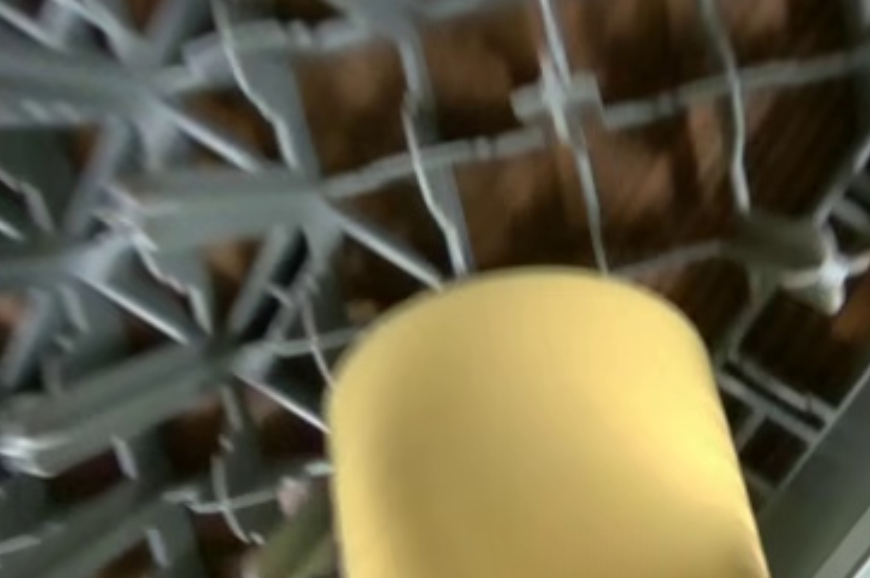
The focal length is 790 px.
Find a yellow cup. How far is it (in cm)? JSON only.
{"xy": [543, 492], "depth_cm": 10.7}
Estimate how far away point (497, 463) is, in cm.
11.0
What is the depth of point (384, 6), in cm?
17.1
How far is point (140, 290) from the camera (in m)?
0.22
